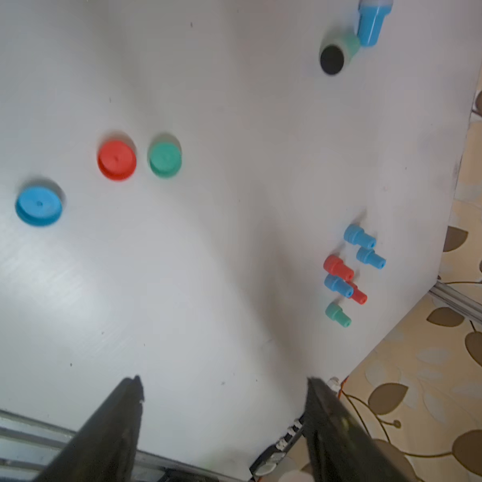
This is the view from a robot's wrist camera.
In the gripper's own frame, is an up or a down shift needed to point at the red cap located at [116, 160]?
Up.
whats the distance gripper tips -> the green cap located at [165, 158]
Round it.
17 cm.
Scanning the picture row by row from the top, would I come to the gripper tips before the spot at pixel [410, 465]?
Yes.
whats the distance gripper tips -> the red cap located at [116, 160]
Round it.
16 cm.
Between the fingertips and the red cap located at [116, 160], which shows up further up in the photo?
The red cap located at [116, 160].
